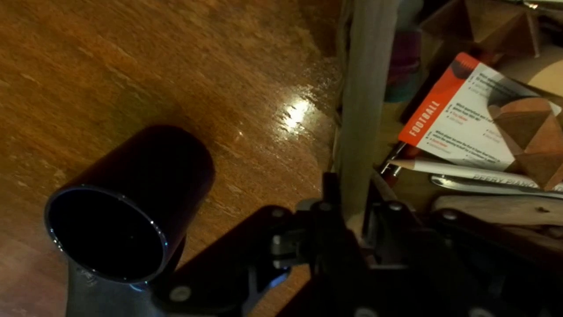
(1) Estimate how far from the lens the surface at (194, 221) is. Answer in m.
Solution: ~0.318 meters
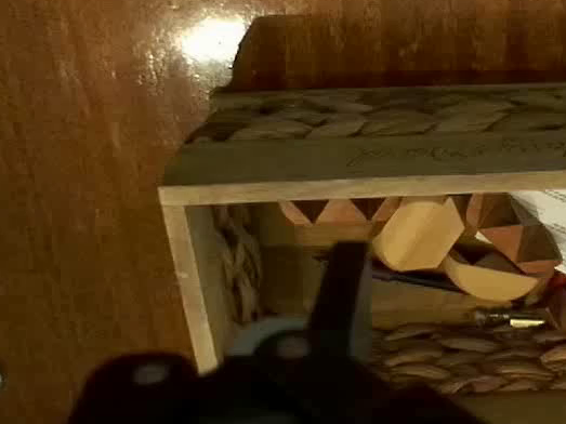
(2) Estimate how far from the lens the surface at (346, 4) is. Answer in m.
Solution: ~0.448 meters
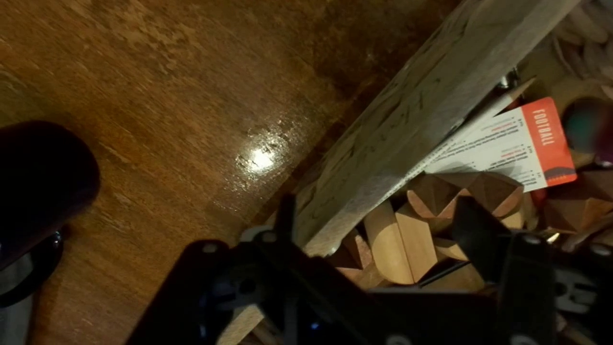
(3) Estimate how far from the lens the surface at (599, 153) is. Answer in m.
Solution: ~0.232 meters
